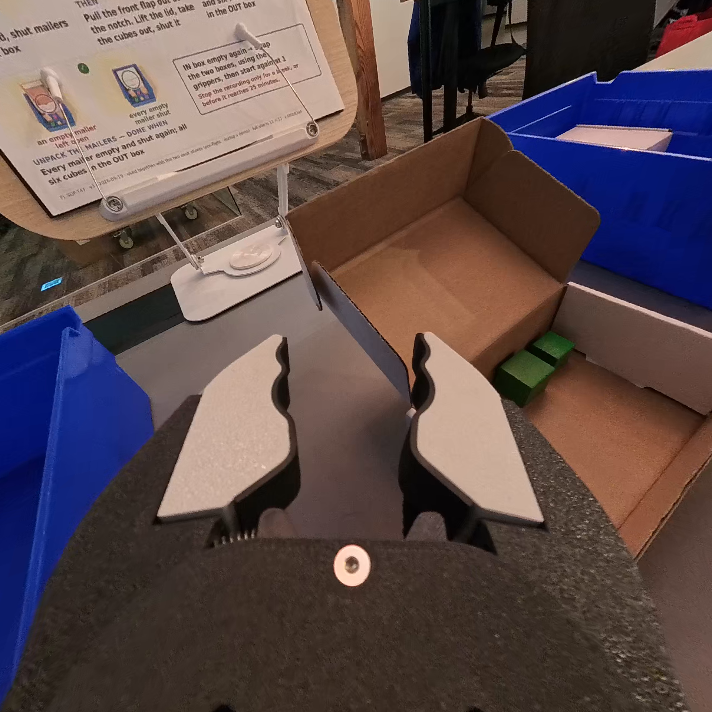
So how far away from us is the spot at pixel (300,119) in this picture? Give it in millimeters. Looks like 296 mm.
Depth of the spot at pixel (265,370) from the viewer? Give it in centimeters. Close to 10.1 cm.
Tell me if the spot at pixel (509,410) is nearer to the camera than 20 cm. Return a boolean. true
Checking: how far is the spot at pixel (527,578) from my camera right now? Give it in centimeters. About 4.8 cm from the camera.
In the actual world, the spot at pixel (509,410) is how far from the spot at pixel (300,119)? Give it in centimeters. I get 34.0 cm.
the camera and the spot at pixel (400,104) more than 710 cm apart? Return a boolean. false
